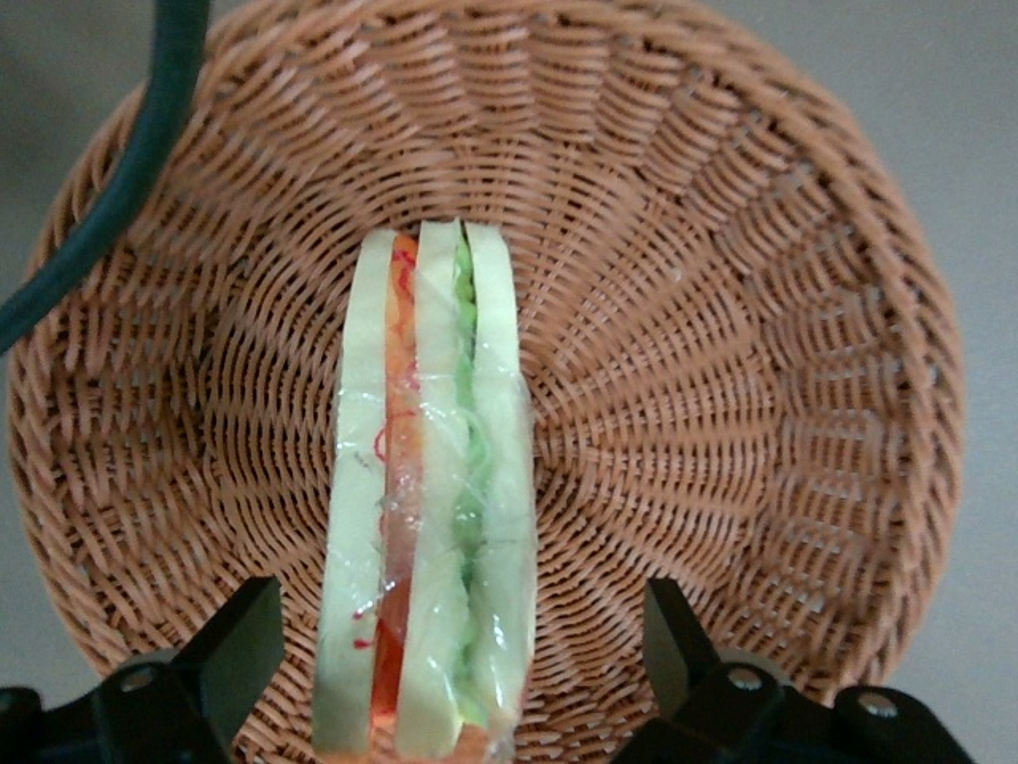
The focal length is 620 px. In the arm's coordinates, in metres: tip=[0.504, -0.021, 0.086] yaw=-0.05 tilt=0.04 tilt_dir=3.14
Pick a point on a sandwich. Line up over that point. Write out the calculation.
Sandwich: at (427, 518)
Going straight down, the gripper lands at: (467, 587)
Error right in the picture ≈ -0.007 m
Error up in the picture ≈ 0.027 m
Picture right, in the arm's axes = (cos(yaw), sin(yaw)) = (cos(-0.05), sin(-0.05)) = (0.999, -0.050)
Picture up, in the arm's axes = (-sin(yaw), cos(yaw)) = (0.050, 0.999)
Move = error right × picture right + error up × picture up = -0.007 × (0.999, -0.050) + 0.027 × (0.050, 0.999) = (-0.006, 0.027) m
Target = tip + move = (0.504, -0.021) + (-0.006, 0.027) = (0.498, 0.006) m
Distance to move = √((-0.006)² + 0.027²) = 0.028 m
Already lined up (within 0.02 m)? 0.028 ≥ 0.02, so no
